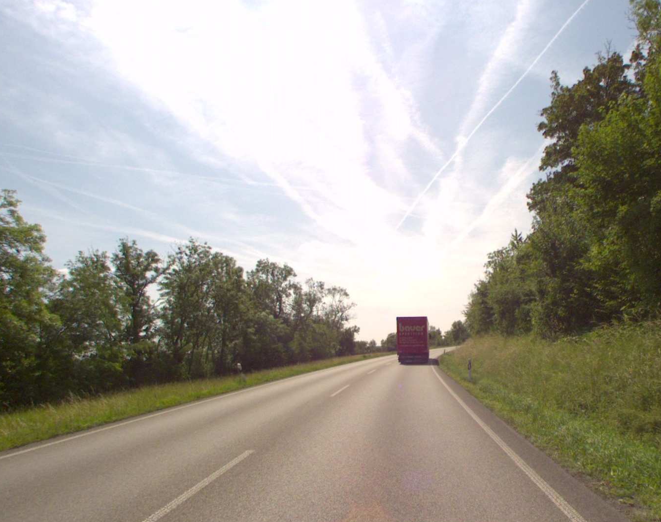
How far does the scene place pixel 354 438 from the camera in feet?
24.9

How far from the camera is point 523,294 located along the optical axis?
28.7 metres

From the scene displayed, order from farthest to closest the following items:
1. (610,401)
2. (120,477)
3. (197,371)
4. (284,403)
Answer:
(197,371), (284,403), (610,401), (120,477)

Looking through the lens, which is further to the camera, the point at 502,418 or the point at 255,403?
the point at 255,403

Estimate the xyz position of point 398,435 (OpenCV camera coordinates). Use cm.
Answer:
(119, 298, 786)

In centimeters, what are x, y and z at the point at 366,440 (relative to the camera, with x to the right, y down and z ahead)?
(59, 287, 741)

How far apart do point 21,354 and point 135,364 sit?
1320 centimetres

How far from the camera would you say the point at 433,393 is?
48.3ft

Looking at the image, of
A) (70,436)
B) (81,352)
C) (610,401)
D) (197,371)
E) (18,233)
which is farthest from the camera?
(197,371)

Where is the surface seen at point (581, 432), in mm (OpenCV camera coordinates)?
(3847, 2549, 6563)

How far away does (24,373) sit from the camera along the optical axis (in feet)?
96.1

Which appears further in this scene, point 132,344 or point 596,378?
point 132,344

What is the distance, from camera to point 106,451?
300 inches

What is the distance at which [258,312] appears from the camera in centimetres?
6879

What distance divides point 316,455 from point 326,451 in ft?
0.73

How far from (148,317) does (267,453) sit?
1788 inches

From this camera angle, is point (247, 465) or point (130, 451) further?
point (130, 451)

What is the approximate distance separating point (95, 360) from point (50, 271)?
8952 millimetres

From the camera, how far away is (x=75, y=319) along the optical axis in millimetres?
35578

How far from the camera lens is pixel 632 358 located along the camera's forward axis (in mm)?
9388

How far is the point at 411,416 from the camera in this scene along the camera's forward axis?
984cm

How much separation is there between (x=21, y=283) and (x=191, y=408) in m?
18.8

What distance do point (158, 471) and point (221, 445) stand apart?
161 centimetres
